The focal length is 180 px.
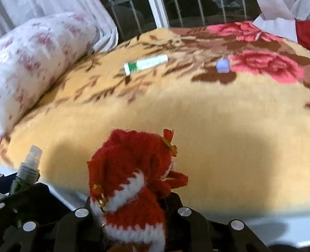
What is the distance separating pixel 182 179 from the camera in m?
0.107

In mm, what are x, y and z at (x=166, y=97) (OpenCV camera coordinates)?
(21, -50, 308)

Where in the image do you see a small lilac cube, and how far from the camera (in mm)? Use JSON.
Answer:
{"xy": [222, 65], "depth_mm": 358}

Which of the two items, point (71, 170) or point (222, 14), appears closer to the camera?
point (71, 170)

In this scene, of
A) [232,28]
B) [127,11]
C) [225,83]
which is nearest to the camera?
[225,83]

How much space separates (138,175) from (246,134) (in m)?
0.152

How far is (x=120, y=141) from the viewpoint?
92mm

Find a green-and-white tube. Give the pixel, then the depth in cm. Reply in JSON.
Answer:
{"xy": [145, 64], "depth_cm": 43.3}

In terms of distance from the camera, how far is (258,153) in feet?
0.521

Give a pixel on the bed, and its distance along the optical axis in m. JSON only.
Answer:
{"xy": [232, 139], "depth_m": 0.181}

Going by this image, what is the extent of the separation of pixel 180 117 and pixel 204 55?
11.72 inches

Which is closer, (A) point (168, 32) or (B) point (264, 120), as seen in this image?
(B) point (264, 120)

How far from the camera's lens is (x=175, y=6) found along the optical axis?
0.700 metres

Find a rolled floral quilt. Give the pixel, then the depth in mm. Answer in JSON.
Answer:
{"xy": [24, 68], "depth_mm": 376}

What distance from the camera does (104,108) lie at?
308 millimetres

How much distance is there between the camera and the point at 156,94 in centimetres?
33.6

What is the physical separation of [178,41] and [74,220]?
0.626 meters

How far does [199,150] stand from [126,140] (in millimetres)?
108

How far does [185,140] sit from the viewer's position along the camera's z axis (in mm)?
193

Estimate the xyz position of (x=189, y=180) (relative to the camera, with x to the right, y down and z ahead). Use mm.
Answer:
(34, 53, 164)

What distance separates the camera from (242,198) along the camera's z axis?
145 millimetres
